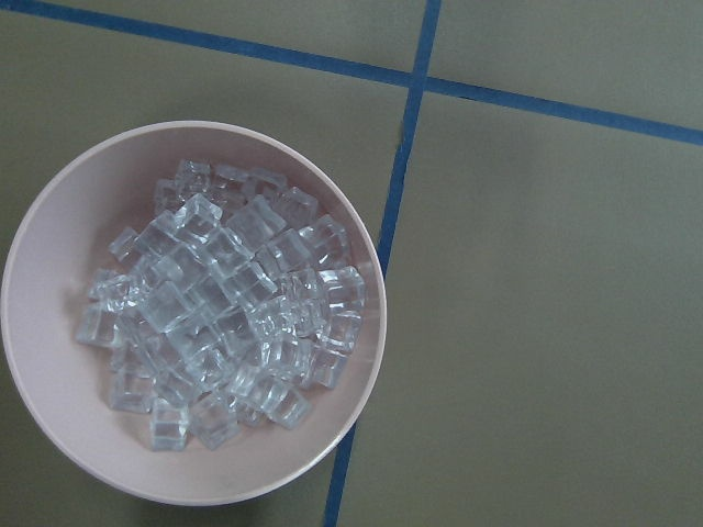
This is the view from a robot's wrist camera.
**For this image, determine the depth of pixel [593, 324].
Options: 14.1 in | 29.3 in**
14.1 in

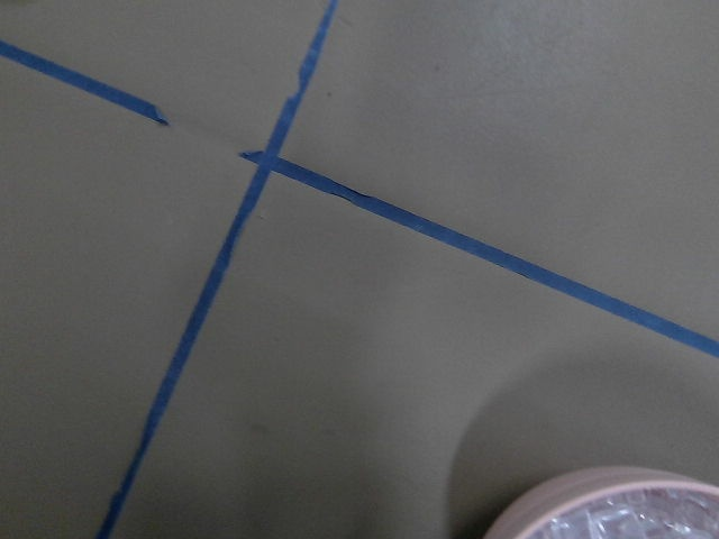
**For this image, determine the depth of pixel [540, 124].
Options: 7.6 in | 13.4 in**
13.4 in

